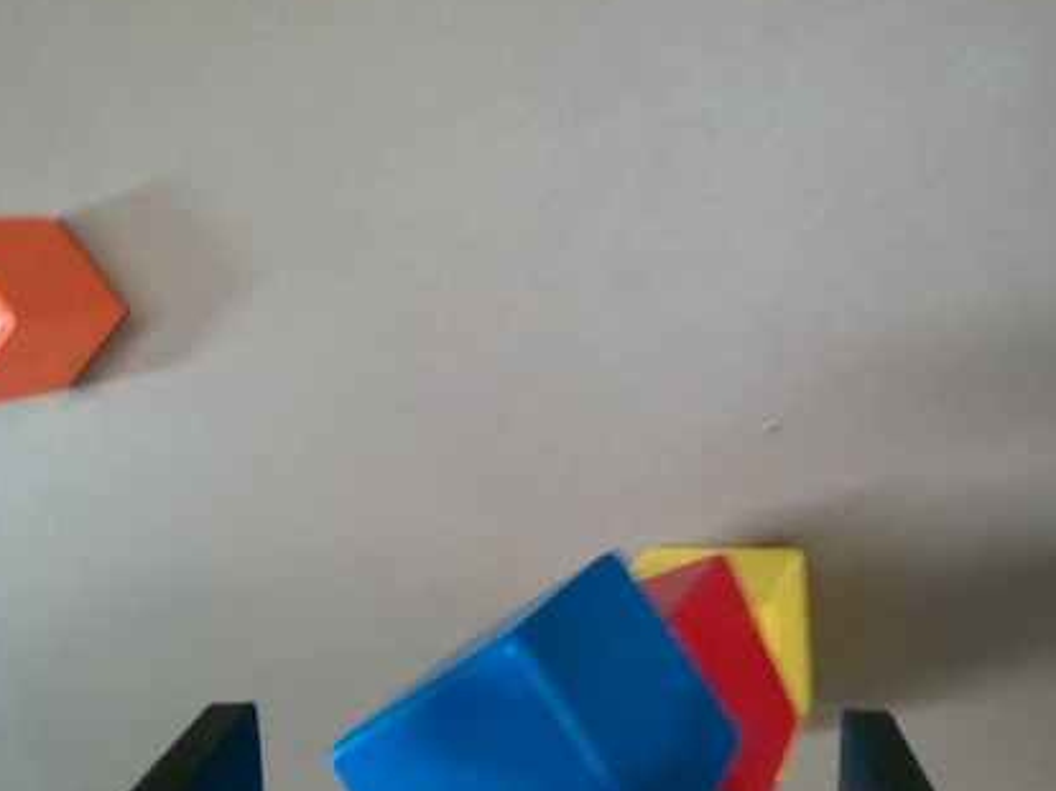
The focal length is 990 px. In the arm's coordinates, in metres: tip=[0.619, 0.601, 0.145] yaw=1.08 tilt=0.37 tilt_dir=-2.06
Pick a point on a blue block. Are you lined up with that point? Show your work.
Blue block: at (536, 782)
Spot straight below the gripper: (561, 735)
Error right in the image ≈ 0.002 m
Error up in the image ≈ 0.000 m
Image right, in the arm's axes = (cos(yaw), sin(yaw)) = (cos(1.08), sin(1.08)) = (0.471, 0.882)
Image up, in the arm's axes = (-sin(yaw), cos(yaw)) = (-0.882, 0.471)
Move = error right × image right + error up × image up = 0.002 × (0.471, 0.882) + 0.000 × (-0.882, 0.471) = (0.001, 0.002) m
Target = tip + move = (0.619, 0.601) + (0.001, 0.002) = (0.620, 0.603) m
Distance to move = √(0.001² + 0.002²) = 0.002 m
Lined up (within 0.02 m)? 0.002 < 0.02, so yes
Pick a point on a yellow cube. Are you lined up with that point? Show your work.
Yellow cube: at (769, 575)
Spot straight below the gripper: (561, 735)
Error right in the image ≈ 0.008 m
Error up in the image ≈ -0.009 m (measured parallel to the ground, though from here the point appears above the landing spot)
Image right, in the arm's axes = (cos(yaw), sin(yaw)) = (cos(1.08), sin(1.08)) = (0.471, 0.882)
Image up, in the arm's axes = (-sin(yaw), cos(yaw)) = (-0.882, 0.471)
Move = error right × image right + error up × image up = 0.008 × (0.471, 0.882) + (-0.009) × (-0.882, 0.471) = (0.012, 0.003) m
Target = tip + move = (0.619, 0.601) + (0.012, 0.003) = (0.631, 0.604) m
Distance to move = √(0.012² + 0.003²) = 0.012 m
Lined up (within 0.02 m)? 0.012 < 0.02, so yes
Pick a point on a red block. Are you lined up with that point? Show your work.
Red block: at (702, 603)
Spot straight below the gripper: (561, 735)
Error right in the image ≈ 0.007 m
Error up in the image ≈ 0.002 m
Image right, in the arm's axes = (cos(yaw), sin(yaw)) = (cos(1.08), sin(1.08)) = (0.471, 0.882)
Image up, in the arm's axes = (-sin(yaw), cos(yaw)) = (-0.882, 0.471)
Move = error right × image right + error up × image up = 0.007 × (0.471, 0.882) + 0.002 × (-0.882, 0.471) = (0.002, 0.007) m
Target = tip + move = (0.619, 0.601) + (0.002, 0.007) = (0.621, 0.608) m
Distance to move = √(0.002² + 0.007²) = 0.007 m
Lined up (within 0.02 m)? 0.007 < 0.02, so yes
